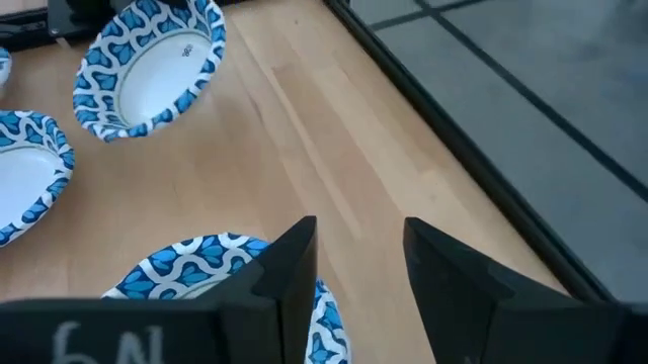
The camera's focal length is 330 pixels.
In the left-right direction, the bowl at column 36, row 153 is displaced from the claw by 35.3 centimetres left.
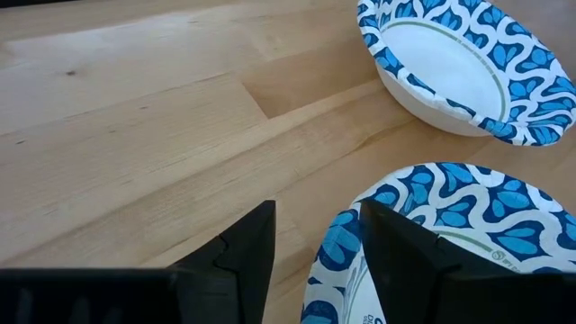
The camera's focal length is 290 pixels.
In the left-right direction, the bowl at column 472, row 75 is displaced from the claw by 15.5 centimetres right.
